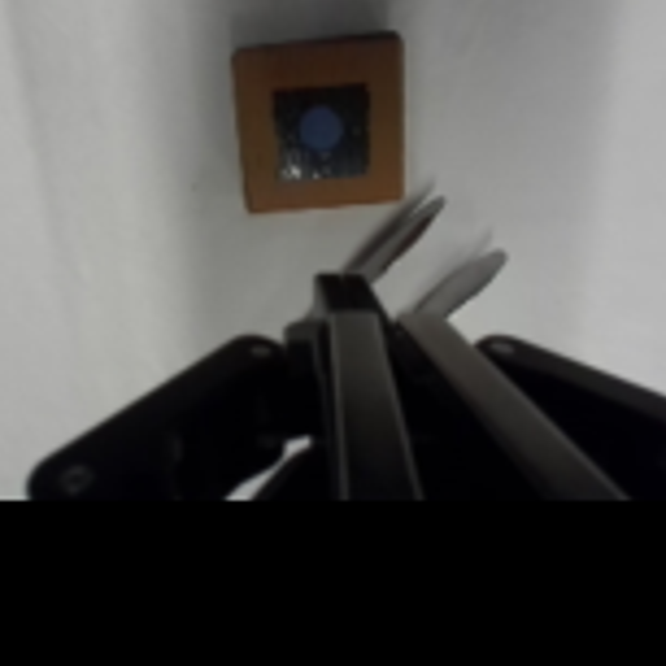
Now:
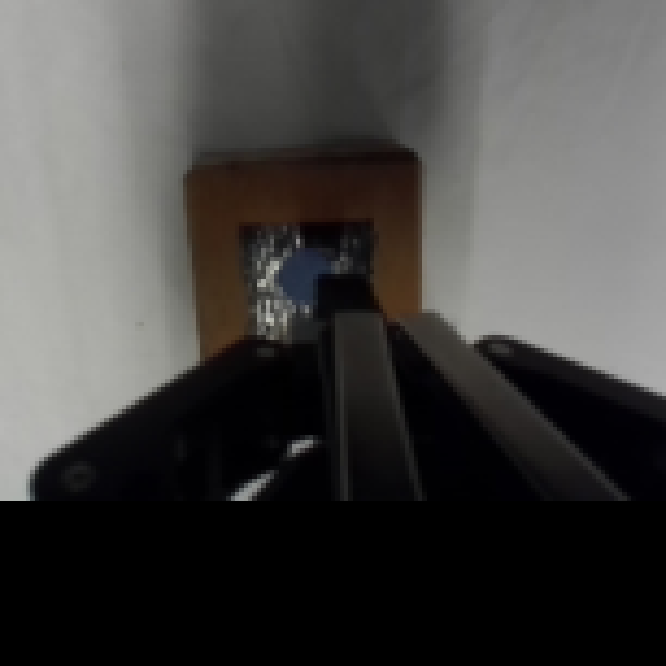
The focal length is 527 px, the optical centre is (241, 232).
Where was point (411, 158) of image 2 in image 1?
[394, 38]
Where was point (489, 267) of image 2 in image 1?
[458, 130]
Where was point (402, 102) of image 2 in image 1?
[389, 3]
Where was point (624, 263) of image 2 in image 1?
[560, 123]
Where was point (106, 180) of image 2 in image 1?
[169, 72]
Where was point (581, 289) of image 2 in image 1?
[528, 145]
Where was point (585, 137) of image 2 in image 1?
[527, 24]
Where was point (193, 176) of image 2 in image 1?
[237, 55]
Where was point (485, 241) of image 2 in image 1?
[454, 109]
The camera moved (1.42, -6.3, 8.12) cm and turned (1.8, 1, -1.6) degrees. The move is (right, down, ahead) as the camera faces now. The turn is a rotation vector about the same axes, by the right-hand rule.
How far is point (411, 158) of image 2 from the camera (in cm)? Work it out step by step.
Match in image 1: (394, 38)
Lens distortion: small
Corrected for the turn = (394, 38) rotated by (-1.8, -1, 1.6) degrees = (388, 62)
Parallax in y = 62 - 158 = -96 px
Pixels from centre = 62 - 232 = -170 px
Depth = (focal length * move down - pixels from centre * move ahead) / parallax = (527 * (-6.3) - (-170) * 8.12) / (-96) = (-3320.1 - (-1380.4)) / (-96) = -1939.7 / (-96) = 20.2 cm
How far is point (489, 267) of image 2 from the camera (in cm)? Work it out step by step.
Match in image 1: (458, 130)
Lens distortion: small
Corrected for the turn = (458, 130) rotated by (-1.8, -1, 1.6) degrees = (449, 154)
Parallax in y = 154 - 267 = -113 px
Pixels from centre = 154 - 232 = -78 px
Depth = (focal length * move down - pixels from centre * move ahead) / parallax = (527 * (-6.3) - (-78) * 8.12) / (-113) = (-3320.1 - (-633.36)) / (-113) = -2686.74 / (-113) = 23.8 cm
